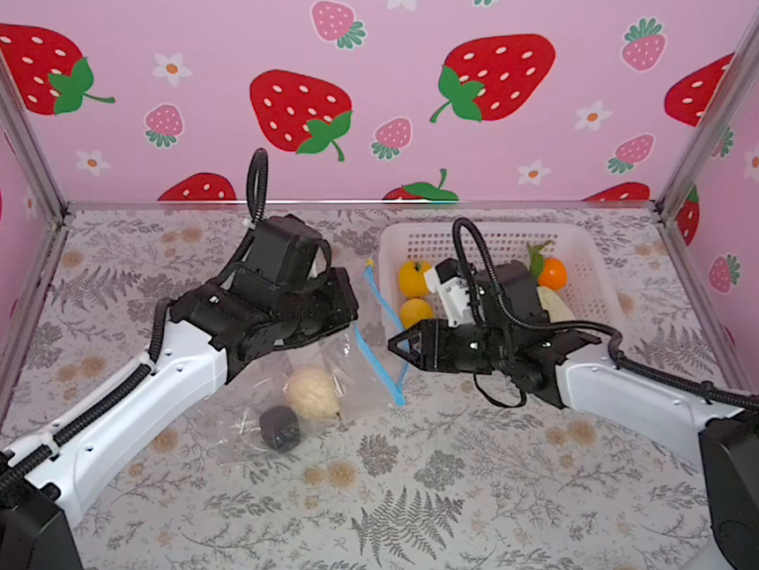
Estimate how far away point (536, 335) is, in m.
0.73
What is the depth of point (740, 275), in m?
1.07
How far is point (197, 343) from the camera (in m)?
0.55
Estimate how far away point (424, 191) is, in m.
1.26
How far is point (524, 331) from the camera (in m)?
0.72
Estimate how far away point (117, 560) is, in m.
0.84
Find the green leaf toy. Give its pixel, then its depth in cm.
(539, 262), 106.7 cm
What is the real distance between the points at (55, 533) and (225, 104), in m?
0.82
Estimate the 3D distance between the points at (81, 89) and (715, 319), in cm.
116.8
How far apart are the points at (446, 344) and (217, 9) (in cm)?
61.2
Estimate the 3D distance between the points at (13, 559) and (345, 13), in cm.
84.5
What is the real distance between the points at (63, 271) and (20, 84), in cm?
32.3
